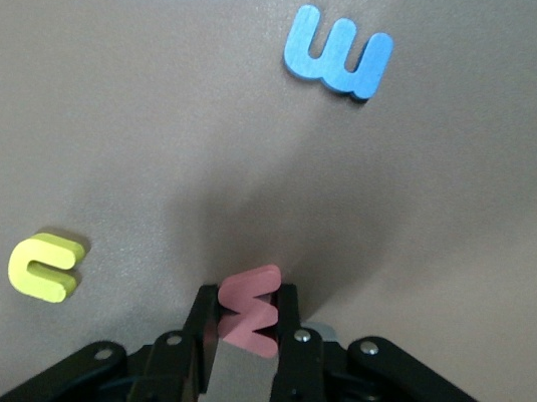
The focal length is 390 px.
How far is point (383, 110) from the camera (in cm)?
14.8
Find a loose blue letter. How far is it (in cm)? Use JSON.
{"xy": [336, 52], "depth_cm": 13.9}
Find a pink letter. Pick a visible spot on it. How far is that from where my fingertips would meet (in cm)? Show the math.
Where the fingertips would meet: at (247, 304), depth ≈ 16.4 cm
Pink letter: at (250, 311), depth ≈ 15.0 cm
Ahead = object depth − fingertip depth = 15.0 − 16.4 = -1.4 cm
Right of the fingertips ≈ 0.2 cm
Down from the fingertips ≈ -0.2 cm
Distance = √(ahead² + right² + down²) = √((-1.4)² + 0.2² + (-0.2)²) = 1.4 cm
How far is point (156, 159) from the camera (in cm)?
15.1
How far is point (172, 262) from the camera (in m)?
0.157
